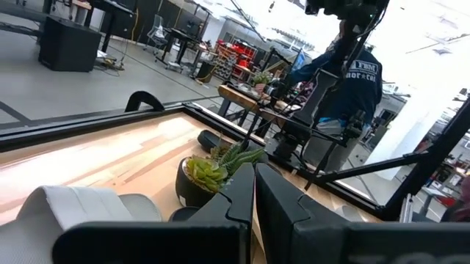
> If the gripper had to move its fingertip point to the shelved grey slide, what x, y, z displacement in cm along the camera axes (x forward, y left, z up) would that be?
[9.5, 16.4, -4.5]
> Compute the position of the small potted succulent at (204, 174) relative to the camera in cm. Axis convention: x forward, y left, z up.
[35.0, 4.7, -6.0]
